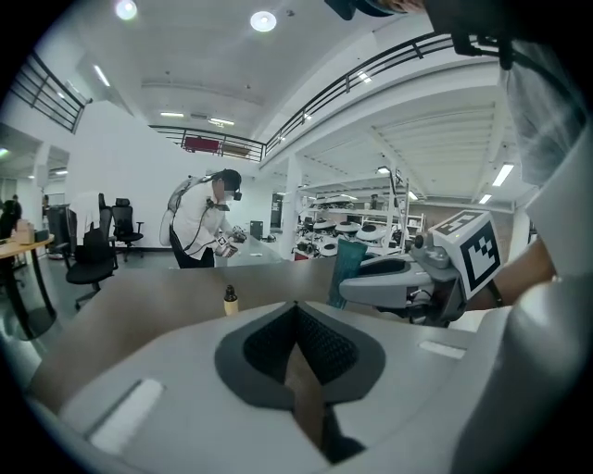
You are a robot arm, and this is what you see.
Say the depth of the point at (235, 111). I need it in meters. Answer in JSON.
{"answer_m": 5.04}

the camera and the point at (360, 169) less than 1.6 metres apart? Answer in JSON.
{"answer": false}

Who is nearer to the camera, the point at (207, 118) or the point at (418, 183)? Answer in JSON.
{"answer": "point at (418, 183)"}

